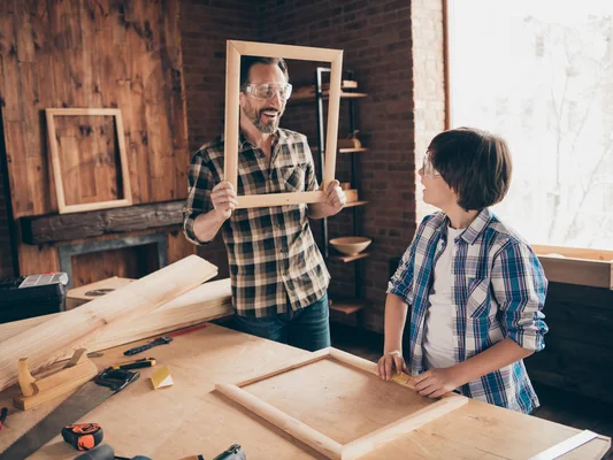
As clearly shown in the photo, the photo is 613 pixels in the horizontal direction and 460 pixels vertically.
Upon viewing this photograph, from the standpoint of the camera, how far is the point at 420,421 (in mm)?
1235

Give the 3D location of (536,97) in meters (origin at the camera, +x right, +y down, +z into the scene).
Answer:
(1.57, -0.91, 3.83)

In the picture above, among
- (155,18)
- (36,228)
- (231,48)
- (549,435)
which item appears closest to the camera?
(549,435)

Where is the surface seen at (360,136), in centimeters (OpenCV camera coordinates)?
(43, -75, 447)

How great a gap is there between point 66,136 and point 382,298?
8.64ft

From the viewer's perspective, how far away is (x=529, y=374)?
345 centimetres

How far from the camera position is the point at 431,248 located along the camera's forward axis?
1660 millimetres

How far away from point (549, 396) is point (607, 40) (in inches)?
86.5

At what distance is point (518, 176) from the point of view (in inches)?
156

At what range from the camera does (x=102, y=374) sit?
1.55 m

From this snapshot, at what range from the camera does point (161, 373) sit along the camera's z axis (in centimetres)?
154

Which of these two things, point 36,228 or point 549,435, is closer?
point 549,435

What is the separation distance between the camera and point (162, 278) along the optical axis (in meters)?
1.92

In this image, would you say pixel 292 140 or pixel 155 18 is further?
pixel 155 18

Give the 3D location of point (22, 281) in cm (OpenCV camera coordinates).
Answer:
(-97, 18, 188)

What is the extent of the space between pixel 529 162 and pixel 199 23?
2.96 m

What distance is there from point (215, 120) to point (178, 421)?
3985 millimetres

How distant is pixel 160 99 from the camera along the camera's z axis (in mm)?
4283

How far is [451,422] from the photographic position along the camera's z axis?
4.09 ft

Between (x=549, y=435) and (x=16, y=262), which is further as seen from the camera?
(x=16, y=262)

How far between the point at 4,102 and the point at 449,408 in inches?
134

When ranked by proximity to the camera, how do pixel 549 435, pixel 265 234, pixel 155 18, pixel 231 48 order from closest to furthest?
pixel 549 435, pixel 231 48, pixel 265 234, pixel 155 18

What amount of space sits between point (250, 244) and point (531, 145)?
263 cm
